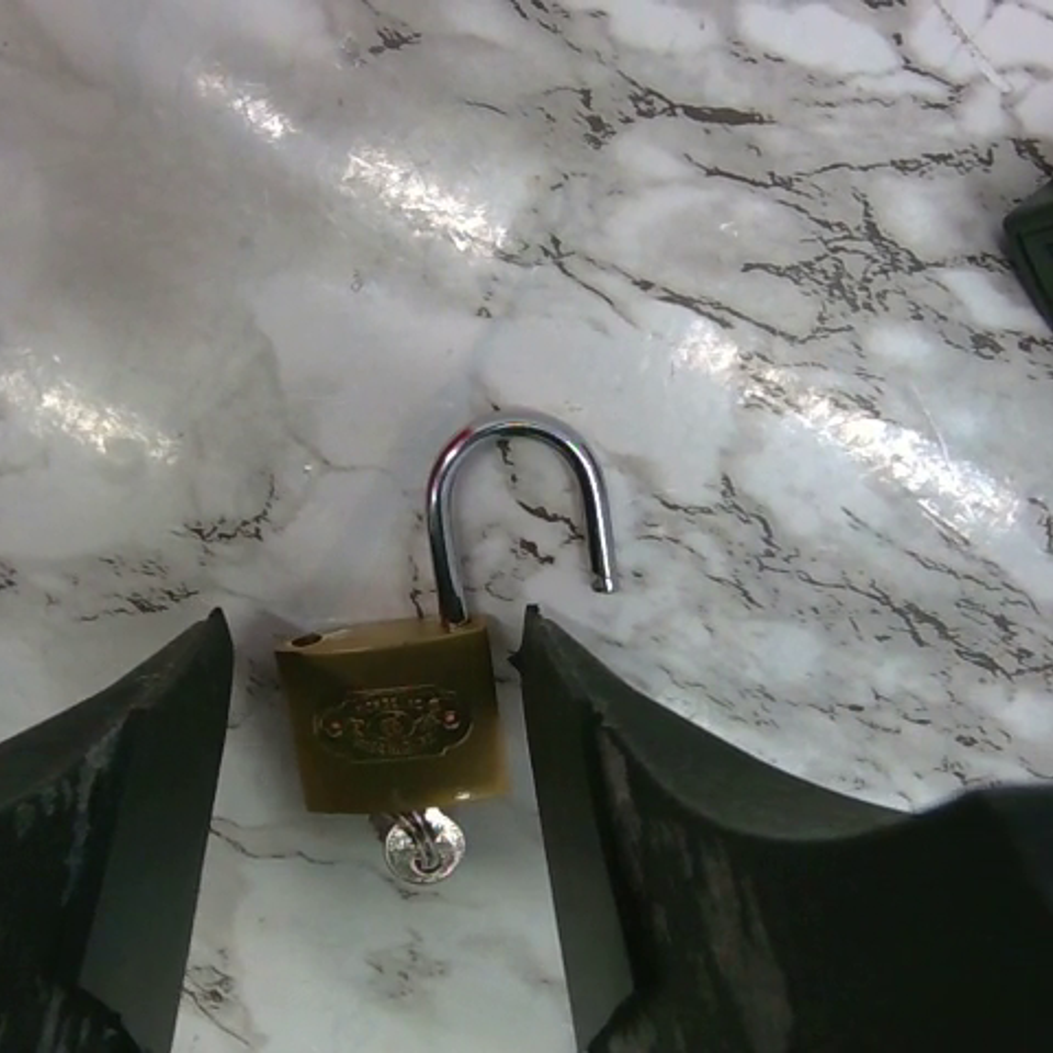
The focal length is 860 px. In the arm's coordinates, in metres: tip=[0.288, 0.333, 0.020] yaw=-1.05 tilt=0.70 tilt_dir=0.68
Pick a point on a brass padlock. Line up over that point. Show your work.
Brass padlock: at (395, 718)
Going straight down, the gripper lands at: (374, 645)
Error right in the image ≈ 0.004 m
Error up in the image ≈ -0.011 m
Image right, in the arm's axes = (cos(yaw), sin(yaw)) = (cos(-1.05), sin(-1.05)) = (0.498, -0.867)
Image up, in the arm's axes = (-sin(yaw), cos(yaw)) = (0.867, 0.498)
Move = error right × image right + error up × image up = 0.004 × (0.498, -0.867) + (-0.011) × (0.867, 0.498) = (-0.008, -0.009) m
Goal = tip + move = (0.288, 0.333) + (-0.008, -0.009) = (0.280, 0.324) m
Length of the move = √((-0.008)² + (-0.009)²) = 0.012 m
Lined up to begin with (within 0.02 m)? 0.012 < 0.02, so yes
